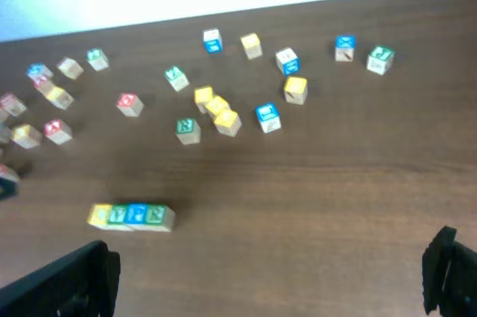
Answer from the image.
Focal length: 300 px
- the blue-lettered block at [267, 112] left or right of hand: right
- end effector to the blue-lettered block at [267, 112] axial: 39.0 centimetres
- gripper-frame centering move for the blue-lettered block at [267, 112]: right by 1.7 centimetres and down by 7.1 centimetres
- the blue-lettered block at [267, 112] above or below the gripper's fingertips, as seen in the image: above
